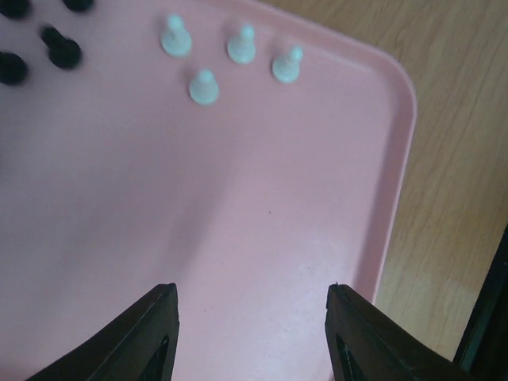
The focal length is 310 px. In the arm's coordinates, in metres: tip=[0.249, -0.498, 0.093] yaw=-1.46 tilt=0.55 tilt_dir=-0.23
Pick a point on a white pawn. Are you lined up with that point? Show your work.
White pawn: at (175, 40)
Where the gripper would land: (225, 266)
Gap right in the image ≈ -0.028 m
Gap up in the image ≈ 0.117 m
Image right, in the arm's axes = (cos(yaw), sin(yaw)) = (cos(-1.46), sin(-1.46)) = (0.111, -0.994)
Image up, in the arm's axes = (-sin(yaw), cos(yaw)) = (0.994, 0.111)
Move = gap right × image right + gap up × image up = -0.028 × (0.111, -0.994) + 0.117 × (0.994, 0.111) = (0.113, 0.041) m
Goal = tip + move = (0.249, -0.498) + (0.113, 0.041) = (0.362, -0.457) m
Distance to move = √(0.113² + 0.041²) = 0.120 m
Lined up (within 0.02 m)? 0.120 ≥ 0.02, so no
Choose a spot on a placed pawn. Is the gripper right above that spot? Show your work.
Placed pawn: at (240, 45)
Where the gripper would land: (225, 266)
Gap right in the image ≈ 0.006 m
Gap up in the image ≈ 0.118 m
Image right, in the arm's axes = (cos(yaw), sin(yaw)) = (cos(-1.46), sin(-1.46)) = (0.111, -0.994)
Image up, in the arm's axes = (-sin(yaw), cos(yaw)) = (0.994, 0.111)
Move = gap right × image right + gap up × image up = 0.006 × (0.111, -0.994) + 0.118 × (0.994, 0.111) = (0.118, 0.007) m
Goal = tip + move = (0.249, -0.498) + (0.118, 0.007) = (0.367, -0.491) m
Distance to move = √(0.118² + 0.007²) = 0.118 m
Lined up (within 0.02 m)? 0.118 ≥ 0.02, so no
